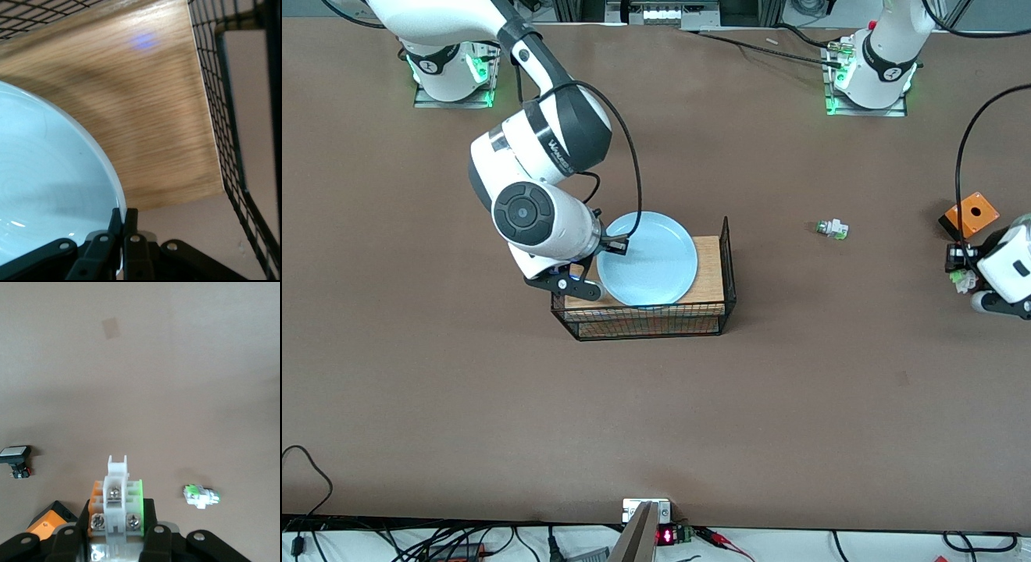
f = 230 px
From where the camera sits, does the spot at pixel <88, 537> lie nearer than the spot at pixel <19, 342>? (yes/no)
Yes.
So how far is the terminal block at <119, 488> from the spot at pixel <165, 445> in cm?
~32.0 centimetres
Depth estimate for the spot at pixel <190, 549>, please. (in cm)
Close to 10.6 centimetres.
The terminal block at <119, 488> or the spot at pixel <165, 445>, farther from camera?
The spot at pixel <165, 445> is more distant.
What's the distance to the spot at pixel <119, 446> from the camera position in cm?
Somewhere near 43.4 centimetres.
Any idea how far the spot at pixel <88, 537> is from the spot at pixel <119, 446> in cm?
I get 31.1 centimetres.
